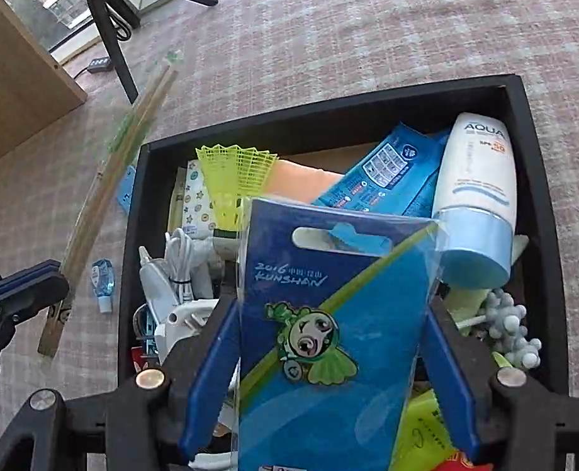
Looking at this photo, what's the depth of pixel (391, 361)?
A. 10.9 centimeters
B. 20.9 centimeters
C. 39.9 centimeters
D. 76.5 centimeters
A. 10.9 centimeters
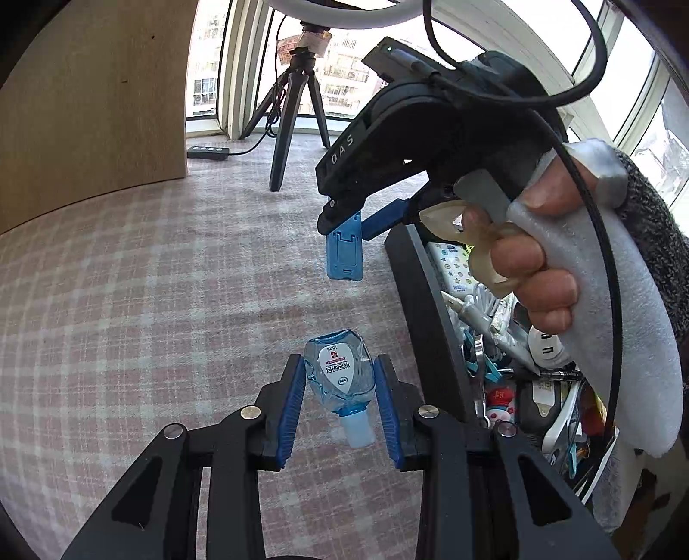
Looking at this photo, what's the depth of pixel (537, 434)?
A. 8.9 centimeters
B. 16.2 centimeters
B. 16.2 centimeters
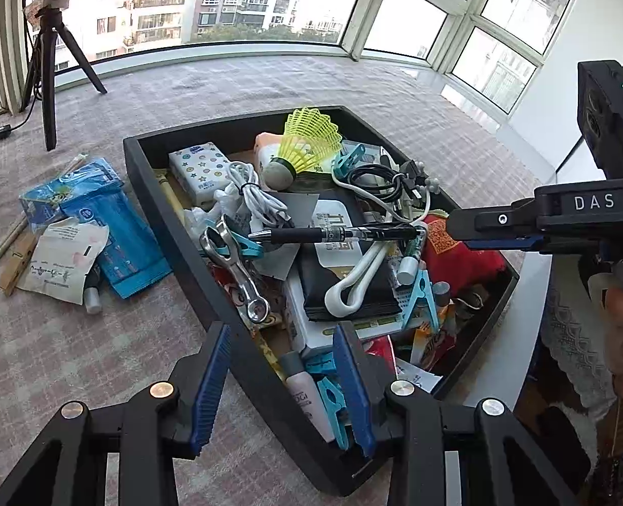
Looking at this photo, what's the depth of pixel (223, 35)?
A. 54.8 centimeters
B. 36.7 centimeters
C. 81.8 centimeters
A. 54.8 centimeters
